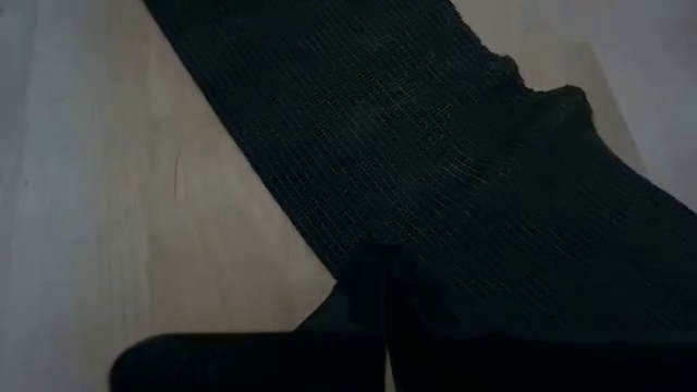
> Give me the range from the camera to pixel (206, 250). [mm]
Roughly 115 millimeters from the viewpoint.
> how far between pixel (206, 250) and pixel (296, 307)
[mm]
About 35 millimeters apart.
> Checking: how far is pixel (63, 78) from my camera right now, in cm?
Around 13.5 centimeters.
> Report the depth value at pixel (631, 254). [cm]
The depth is 12.3 centimeters.
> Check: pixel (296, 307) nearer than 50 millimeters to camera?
nope
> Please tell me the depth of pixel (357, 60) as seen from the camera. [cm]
13.7 centimeters or so.
